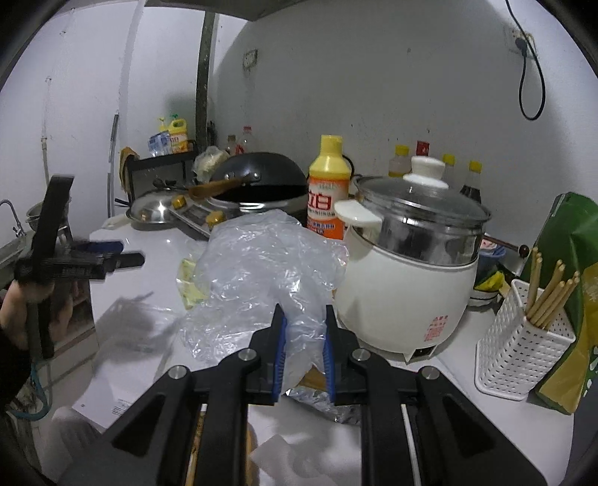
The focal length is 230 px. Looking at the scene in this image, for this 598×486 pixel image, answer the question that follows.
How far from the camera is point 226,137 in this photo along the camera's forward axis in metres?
0.982

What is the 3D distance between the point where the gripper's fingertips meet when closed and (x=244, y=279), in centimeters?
4.1

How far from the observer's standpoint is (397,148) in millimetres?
480

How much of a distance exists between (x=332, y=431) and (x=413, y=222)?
21.0 cm

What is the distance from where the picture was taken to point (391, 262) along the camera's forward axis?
7.96 inches

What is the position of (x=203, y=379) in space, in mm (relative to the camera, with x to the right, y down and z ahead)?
(-35, 46, 66)

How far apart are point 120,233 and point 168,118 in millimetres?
718

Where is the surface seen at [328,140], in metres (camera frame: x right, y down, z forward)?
(0.031, -0.133, 0.258)

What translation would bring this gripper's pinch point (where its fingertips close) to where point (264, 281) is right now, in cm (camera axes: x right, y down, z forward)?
(-2.4, -1.8, 0.3)

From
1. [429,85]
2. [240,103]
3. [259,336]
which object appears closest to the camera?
[259,336]

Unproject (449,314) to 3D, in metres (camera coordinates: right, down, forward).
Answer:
(0.154, 0.068, 0.199)

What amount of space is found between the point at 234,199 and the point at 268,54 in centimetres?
67.4

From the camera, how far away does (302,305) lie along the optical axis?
12.3 cm

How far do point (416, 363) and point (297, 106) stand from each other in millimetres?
791

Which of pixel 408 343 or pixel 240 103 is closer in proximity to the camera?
pixel 408 343

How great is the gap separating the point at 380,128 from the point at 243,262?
57.9 cm

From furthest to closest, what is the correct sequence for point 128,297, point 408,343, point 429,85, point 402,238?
point 429,85 > point 128,297 > point 408,343 > point 402,238

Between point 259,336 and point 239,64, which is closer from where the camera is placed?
point 259,336

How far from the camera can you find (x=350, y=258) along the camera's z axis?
24.4cm

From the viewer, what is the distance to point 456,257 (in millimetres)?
182

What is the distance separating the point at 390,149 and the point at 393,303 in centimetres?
49.0

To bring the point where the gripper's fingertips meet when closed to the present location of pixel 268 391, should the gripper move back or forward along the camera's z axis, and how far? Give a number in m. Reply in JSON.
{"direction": "back", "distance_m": 0.064}

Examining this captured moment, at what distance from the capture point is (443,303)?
19.1 centimetres

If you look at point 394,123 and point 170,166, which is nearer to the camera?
point 394,123

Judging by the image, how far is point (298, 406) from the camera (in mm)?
194

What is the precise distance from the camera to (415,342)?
21.3cm

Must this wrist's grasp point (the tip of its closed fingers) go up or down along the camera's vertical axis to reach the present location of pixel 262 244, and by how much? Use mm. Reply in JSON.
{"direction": "up", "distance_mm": 40}
